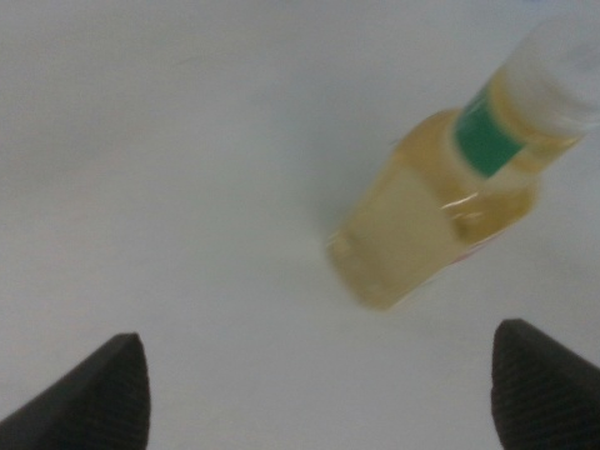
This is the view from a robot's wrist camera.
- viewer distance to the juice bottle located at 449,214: 25.8cm.
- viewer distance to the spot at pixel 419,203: 27.3cm.
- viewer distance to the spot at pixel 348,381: 32.8cm.
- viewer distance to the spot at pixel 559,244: 40.6cm.
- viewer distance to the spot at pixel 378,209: 29.9cm.
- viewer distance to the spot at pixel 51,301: 31.2cm.
